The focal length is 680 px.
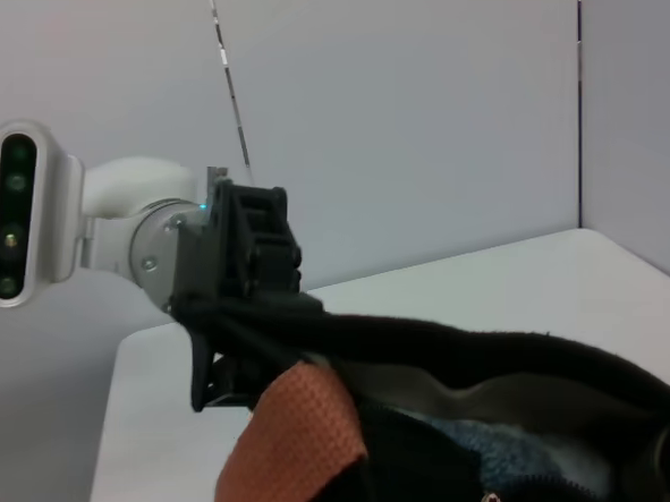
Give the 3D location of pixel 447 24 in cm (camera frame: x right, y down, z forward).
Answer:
(12.3, -24.8, 76.0)

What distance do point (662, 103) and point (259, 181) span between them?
429mm

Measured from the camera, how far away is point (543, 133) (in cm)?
83.1

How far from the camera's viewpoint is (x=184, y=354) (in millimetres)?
743

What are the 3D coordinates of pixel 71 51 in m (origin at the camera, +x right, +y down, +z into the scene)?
(-0.263, -0.200, 0.695)

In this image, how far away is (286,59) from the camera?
0.741m

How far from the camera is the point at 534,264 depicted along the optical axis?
80.6 cm

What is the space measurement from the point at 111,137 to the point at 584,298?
1.723 ft

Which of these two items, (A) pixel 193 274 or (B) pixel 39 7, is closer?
(A) pixel 193 274

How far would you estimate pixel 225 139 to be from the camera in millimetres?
760

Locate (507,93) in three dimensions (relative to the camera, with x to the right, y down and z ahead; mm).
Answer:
(200, -183, 803)

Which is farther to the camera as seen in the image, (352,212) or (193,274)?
(352,212)

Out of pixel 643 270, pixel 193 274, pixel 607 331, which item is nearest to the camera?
pixel 193 274

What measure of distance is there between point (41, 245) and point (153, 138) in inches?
17.14

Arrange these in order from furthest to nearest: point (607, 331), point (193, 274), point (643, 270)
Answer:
point (643, 270) → point (607, 331) → point (193, 274)

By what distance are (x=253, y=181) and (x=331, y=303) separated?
0.549 feet

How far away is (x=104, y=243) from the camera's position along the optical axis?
348 millimetres

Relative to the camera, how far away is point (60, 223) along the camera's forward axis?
1.108 feet

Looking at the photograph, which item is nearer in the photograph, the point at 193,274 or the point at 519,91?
the point at 193,274

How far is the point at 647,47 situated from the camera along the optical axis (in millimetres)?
695

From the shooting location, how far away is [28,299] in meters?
0.326

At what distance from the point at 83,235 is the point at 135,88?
0.414m

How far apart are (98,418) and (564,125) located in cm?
66.8
